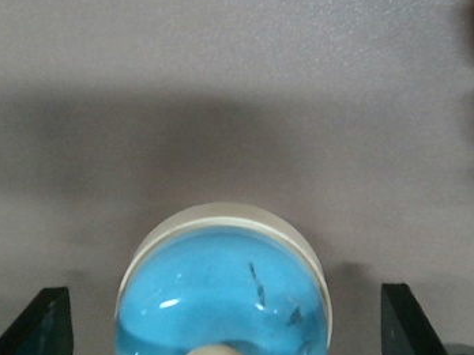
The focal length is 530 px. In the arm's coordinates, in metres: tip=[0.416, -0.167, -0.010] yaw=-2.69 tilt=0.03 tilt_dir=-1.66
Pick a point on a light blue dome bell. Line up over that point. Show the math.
Light blue dome bell: at (225, 318)
Where the gripper would land: (225, 295)
Gap right in the picture ~ 0.002 m
Gap up in the picture ~ 0.010 m (as if seen from straight overhead; perspective puts the point's pixel below the landing spot)
Picture right, in the arm's axes = (cos(yaw), sin(yaw)) = (cos(-2.69), sin(-2.69)) = (-0.900, -0.436)
Picture up, in the arm's axes = (-sin(yaw), cos(yaw)) = (0.436, -0.900)
Move = gap right * picture right + gap up * picture up = 0.002 * (-0.900, -0.436) + 0.010 * (0.436, -0.900) = (0.003, -0.010) m
Goal = tip + move = (0.416, -0.167) + (0.003, -0.010) = (0.419, -0.177) m
Length of the move = sqrt(0.003**2 + (-0.010)**2) = 0.010 m
Lined up before moving (within 0.02 m)? 0.010 < 0.02, so yes
